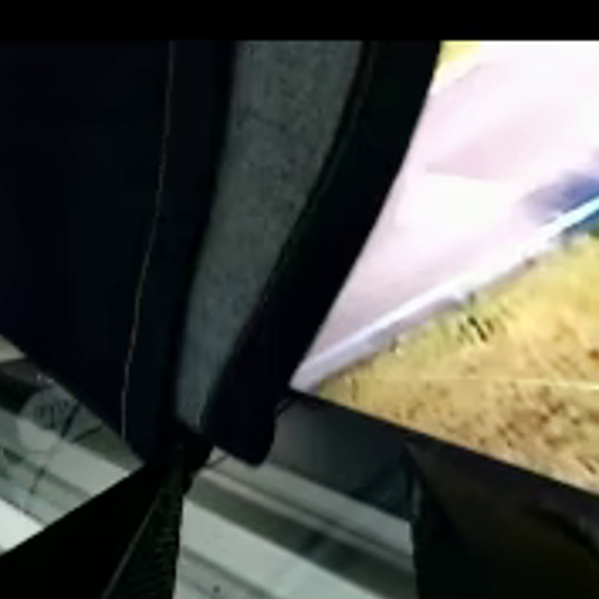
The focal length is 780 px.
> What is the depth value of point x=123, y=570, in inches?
4.6 inches
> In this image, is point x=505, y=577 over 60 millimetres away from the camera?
Yep
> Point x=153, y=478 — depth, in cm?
14.1 centimetres
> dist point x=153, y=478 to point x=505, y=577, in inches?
2.6 inches
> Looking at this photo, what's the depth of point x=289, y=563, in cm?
26.3 centimetres
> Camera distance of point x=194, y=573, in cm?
30.6 centimetres
